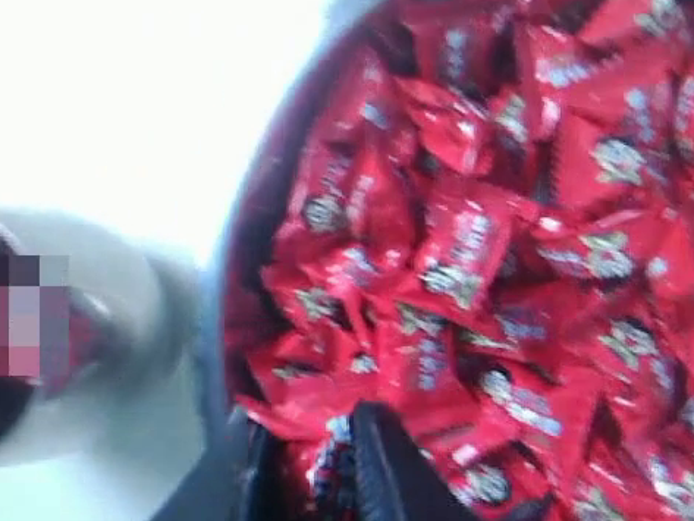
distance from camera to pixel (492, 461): 207 mm.
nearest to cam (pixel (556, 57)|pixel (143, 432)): Pixel (556, 57).
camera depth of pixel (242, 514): 82 mm.
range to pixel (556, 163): 195 mm.
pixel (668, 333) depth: 184 mm.
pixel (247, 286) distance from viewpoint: 212 mm.
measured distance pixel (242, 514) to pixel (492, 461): 139 mm.
